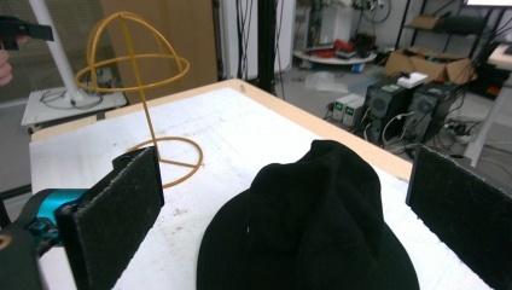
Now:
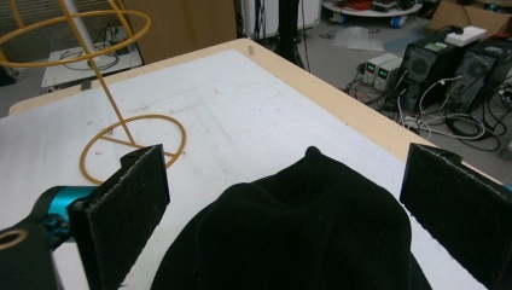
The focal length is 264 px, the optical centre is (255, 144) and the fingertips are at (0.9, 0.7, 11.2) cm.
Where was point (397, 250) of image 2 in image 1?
[373, 194]
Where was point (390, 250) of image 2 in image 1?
[370, 194]
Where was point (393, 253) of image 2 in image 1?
[371, 195]
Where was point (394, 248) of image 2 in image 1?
[371, 193]
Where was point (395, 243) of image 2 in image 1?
[372, 191]
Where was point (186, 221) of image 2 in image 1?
[218, 208]
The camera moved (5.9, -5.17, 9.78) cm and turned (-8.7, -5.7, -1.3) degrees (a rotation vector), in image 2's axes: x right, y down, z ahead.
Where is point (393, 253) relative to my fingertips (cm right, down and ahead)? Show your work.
Same point in image 1: (371, 195)
Lens distortion: small
Corrected for the turn = (371, 195) rotated by (8.7, 5.7, 1.3) degrees = (401, 159)
Disparity in y = 159 - 253 = -94 px
Pixels from centre = 159 - 144 = 15 px
Depth = (focal length × move down - pixels from centre × move ahead) / disparity = (264 × (-5.17) - 15 × 9.78) / (-94) = (-1364.88 - 146.7) / (-94) = -1511.58 / (-94) = 16.1 cm
Right of the camera = (x - centre x) × depth / focal length = (393 - 255) × 16.1 / 264 = 8.4 cm
Down from the camera = (y - centre y) × depth / focal length = (253 - 144) × 16.1 / 264 = 6.6 cm
Offset = (right, down, depth) - fingertips = (8.4, 6.6, 16.1) - (0.9, 0.7, 11.2) = (7.5, 5.9, 4.9) cm
Between the fingers? no
